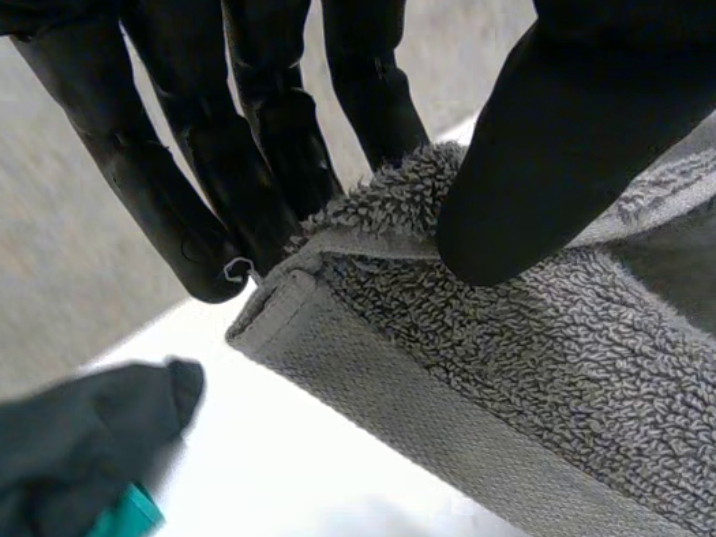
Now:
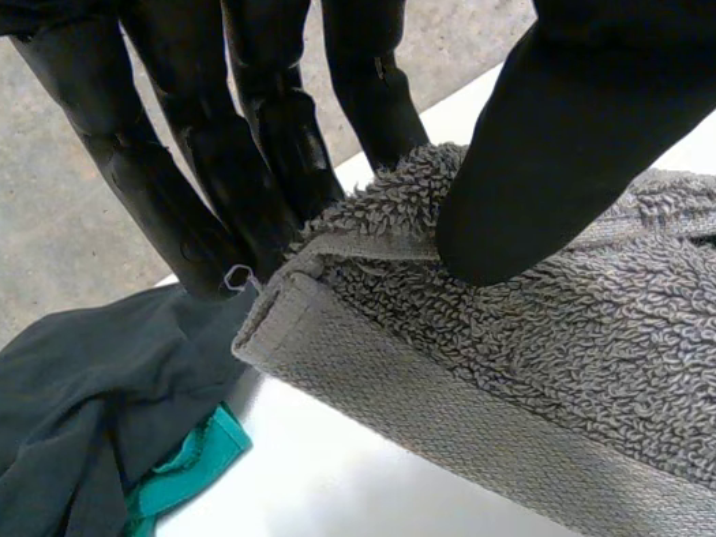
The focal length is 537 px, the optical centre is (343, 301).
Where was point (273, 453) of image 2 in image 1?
[180, 525]
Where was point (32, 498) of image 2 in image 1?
out of view
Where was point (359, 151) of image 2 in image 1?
hidden
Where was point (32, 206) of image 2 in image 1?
out of view
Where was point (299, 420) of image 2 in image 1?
[204, 494]
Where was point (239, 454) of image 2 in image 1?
[152, 529]
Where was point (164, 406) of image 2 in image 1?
[81, 489]
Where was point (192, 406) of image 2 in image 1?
[107, 487]
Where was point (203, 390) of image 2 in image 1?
[118, 471]
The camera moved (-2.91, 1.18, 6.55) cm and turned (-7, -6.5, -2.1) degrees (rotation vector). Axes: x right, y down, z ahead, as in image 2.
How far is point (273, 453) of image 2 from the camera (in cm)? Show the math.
In image 1: (180, 525)
Lens distortion: small
Corrected for the turn = (180, 525) rotated by (7, 6.5, 2.1) degrees = (243, 442)
Disparity in x = 243 - 273 = -30 px
Pixels from centre = 243 - 343 = -100 px
Depth = (focal length * move right - pixels from centre * move ahead) / disparity = (537 * (-2.91) - (-100) * 6.55) / (-30) = (-1562.67 - (-655)) / (-30) = -907.67 / (-30) = 30.3 cm
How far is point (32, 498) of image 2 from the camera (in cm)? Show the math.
In image 1: out of view, so can't triangulate
Depth by eye ≈ 22.8 cm
